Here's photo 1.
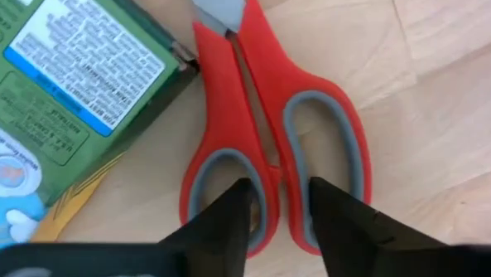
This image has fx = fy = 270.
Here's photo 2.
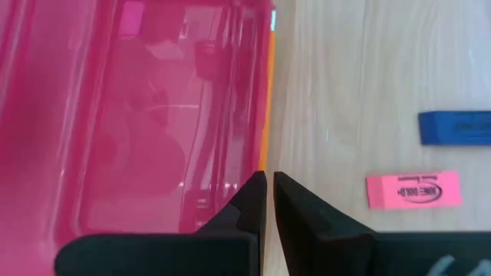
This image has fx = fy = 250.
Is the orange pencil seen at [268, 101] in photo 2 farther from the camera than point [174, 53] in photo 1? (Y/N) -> Y.
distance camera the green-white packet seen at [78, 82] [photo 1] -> 0.072 meters.
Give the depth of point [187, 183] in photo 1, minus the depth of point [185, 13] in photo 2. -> -0.066 meters.
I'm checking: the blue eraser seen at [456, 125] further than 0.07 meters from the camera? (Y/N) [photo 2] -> Y.
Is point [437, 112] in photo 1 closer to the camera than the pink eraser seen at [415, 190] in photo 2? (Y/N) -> Y.
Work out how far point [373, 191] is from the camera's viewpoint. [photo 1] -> 0.109 meters.
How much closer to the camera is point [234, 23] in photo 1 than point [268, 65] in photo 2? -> 0.071 meters.
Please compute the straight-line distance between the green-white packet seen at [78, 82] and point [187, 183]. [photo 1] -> 0.050 meters.
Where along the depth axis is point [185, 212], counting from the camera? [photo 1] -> 0.105 meters.
